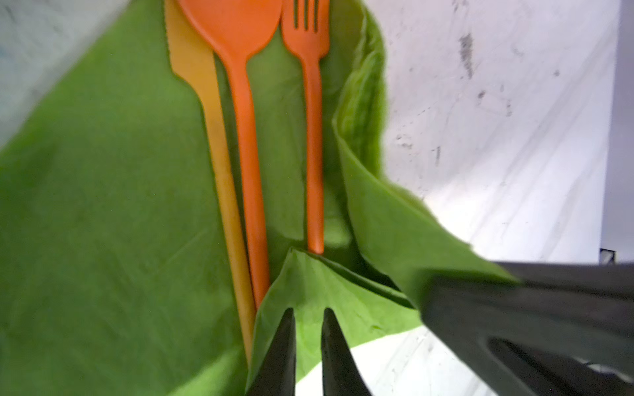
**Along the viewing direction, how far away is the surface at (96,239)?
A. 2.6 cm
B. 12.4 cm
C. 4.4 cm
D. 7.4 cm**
D

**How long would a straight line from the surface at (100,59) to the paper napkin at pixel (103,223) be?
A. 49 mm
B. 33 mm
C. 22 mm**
A

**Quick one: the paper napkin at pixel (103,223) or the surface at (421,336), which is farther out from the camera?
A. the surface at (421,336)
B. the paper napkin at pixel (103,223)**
A

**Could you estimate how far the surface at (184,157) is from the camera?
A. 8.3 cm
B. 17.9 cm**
A

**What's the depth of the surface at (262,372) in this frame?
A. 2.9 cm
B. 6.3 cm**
B

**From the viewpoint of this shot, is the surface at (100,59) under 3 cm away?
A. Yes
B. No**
B

